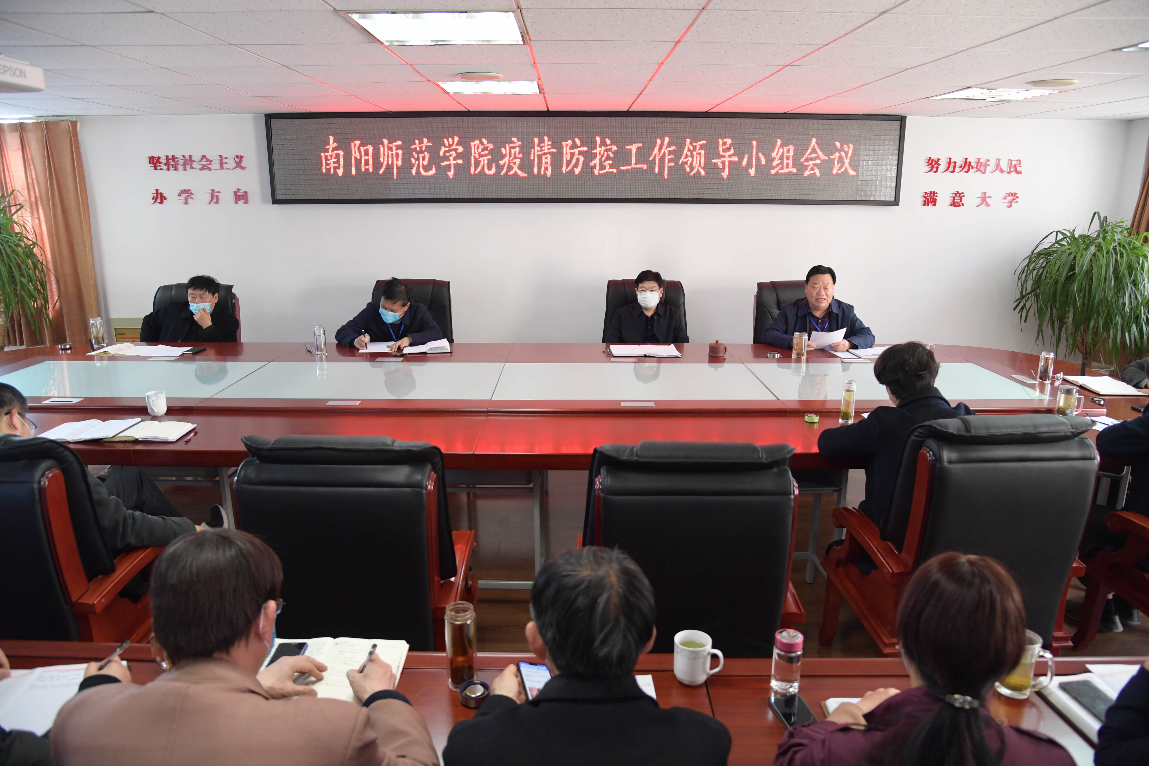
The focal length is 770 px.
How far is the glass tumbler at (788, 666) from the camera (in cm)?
166.3
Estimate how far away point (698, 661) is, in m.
1.65
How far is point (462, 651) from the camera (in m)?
1.51
